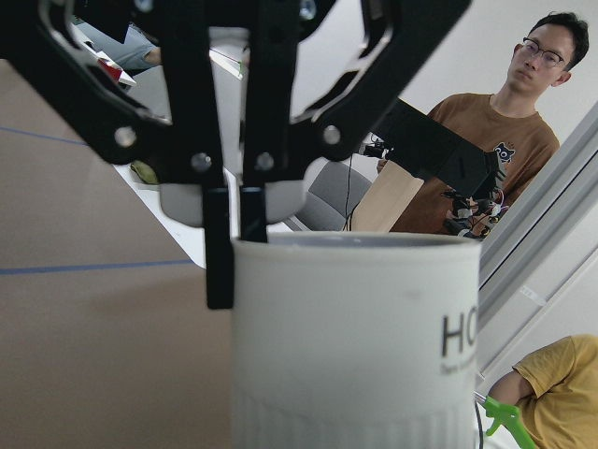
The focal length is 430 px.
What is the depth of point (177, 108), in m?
0.116
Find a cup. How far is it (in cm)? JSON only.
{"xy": [353, 323], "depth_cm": 10.9}
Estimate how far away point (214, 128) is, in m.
0.121
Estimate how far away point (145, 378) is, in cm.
50.8
